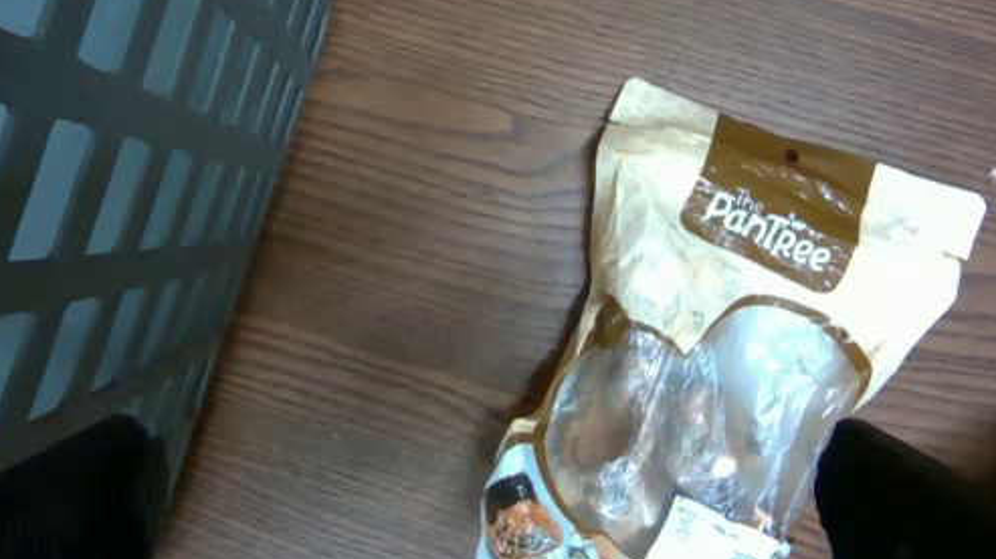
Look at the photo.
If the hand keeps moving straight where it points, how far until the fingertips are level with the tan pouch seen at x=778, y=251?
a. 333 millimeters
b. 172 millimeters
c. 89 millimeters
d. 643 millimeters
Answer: b
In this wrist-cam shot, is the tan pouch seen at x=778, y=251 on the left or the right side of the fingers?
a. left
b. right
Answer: b
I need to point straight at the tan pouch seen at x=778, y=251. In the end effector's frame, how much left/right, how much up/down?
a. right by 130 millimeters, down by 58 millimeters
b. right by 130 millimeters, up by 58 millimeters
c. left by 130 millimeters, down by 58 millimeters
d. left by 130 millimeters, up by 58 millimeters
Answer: a
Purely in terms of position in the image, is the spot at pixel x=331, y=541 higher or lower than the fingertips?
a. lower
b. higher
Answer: a
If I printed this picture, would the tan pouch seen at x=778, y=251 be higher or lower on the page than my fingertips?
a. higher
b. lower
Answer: a
